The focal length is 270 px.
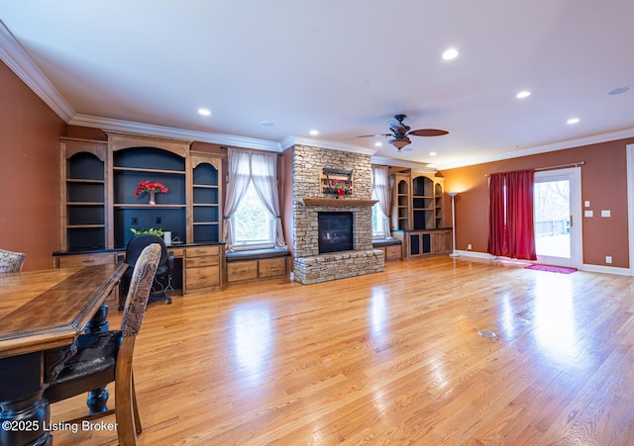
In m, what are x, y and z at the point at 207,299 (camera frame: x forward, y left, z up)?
(4.10, 1.67, -1.17)

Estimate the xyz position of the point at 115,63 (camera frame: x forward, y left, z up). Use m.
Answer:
(2.71, 2.04, 1.61)

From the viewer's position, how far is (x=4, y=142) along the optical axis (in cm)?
245

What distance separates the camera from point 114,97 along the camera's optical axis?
3436 mm

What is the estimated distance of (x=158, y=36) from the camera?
2.30 metres

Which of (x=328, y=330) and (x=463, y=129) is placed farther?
(x=463, y=129)

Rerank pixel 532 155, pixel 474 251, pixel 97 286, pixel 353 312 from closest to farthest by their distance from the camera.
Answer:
pixel 97 286 < pixel 353 312 < pixel 532 155 < pixel 474 251

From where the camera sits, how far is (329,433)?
1.52 m

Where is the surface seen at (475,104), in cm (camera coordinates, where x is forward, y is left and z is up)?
(371, -220, 165)

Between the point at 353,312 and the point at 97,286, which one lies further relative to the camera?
the point at 353,312

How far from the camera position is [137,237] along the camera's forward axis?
12.0ft

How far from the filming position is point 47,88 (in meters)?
3.10

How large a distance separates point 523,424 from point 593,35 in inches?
124

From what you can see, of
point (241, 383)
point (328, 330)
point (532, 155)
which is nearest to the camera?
point (241, 383)

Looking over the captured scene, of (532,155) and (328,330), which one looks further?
(532,155)

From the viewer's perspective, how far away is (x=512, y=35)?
230cm

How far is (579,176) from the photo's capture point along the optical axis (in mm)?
5570

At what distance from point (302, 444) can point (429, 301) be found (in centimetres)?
288

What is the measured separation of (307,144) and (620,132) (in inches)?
231

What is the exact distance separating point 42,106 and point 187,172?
179 centimetres

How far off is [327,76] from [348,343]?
2821 mm

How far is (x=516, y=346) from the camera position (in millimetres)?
2479

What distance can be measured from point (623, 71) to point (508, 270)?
13.0 feet
